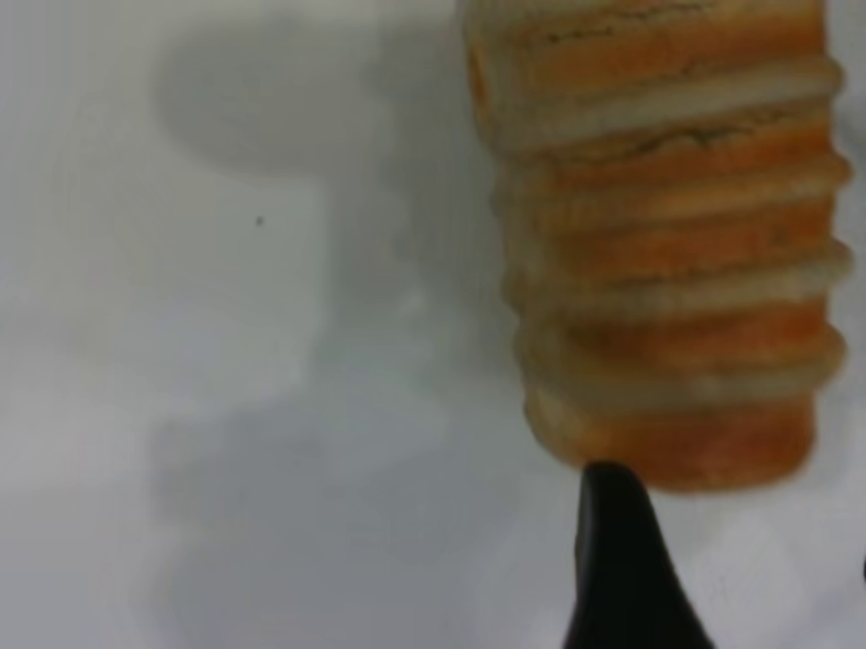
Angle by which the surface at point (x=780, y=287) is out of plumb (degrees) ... 88
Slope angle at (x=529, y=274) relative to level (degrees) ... 67
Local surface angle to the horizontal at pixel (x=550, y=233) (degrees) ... 41
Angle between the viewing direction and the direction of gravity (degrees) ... 11
